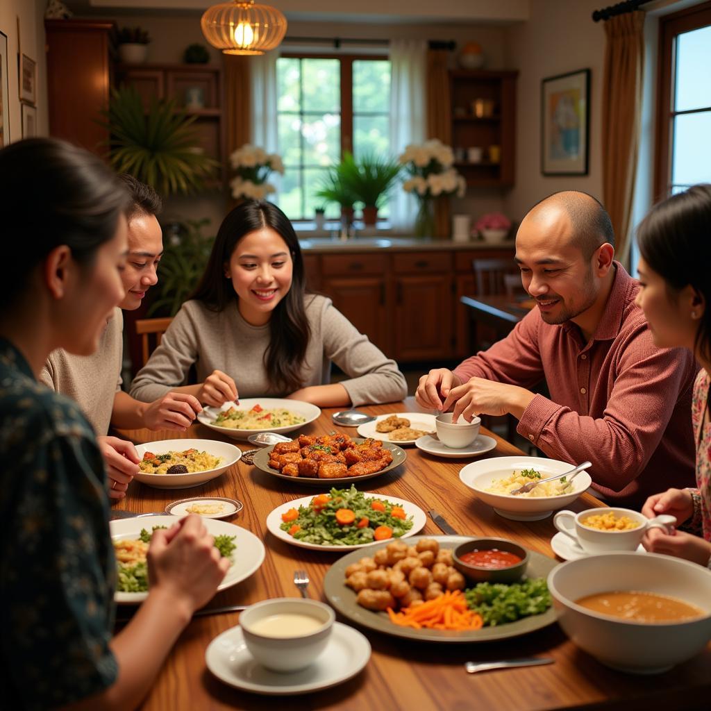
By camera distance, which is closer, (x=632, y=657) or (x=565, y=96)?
(x=632, y=657)

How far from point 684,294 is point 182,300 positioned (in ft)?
14.5

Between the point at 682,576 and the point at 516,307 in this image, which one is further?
the point at 516,307

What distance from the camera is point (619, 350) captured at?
2.02 meters

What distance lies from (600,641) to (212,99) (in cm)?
635

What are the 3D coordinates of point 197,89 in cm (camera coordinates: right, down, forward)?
(-124, -209, 659)

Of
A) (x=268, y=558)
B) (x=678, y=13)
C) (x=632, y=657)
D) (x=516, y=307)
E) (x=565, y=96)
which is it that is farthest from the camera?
(x=565, y=96)

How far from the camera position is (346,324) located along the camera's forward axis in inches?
113

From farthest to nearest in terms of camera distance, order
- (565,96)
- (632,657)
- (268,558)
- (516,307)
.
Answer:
1. (565,96)
2. (516,307)
3. (268,558)
4. (632,657)

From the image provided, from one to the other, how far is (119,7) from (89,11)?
25 cm

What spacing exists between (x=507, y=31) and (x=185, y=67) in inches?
110

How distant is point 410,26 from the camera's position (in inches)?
277

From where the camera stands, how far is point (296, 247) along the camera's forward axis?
9.29ft

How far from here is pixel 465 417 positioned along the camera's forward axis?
198 cm

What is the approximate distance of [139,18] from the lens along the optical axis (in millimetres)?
6535

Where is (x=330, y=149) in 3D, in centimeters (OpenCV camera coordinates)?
(-22, -177, 720)

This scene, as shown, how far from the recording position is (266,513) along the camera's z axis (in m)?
1.67

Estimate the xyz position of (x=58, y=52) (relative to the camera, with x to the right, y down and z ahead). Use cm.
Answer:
(-194, -198, 548)

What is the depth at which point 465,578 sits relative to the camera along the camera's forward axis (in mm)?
1250

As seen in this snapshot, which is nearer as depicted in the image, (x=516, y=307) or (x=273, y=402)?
(x=273, y=402)

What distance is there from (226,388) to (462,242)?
4.70 meters

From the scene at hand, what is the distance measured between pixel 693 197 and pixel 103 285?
0.93m

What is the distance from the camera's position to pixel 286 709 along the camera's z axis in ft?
3.32
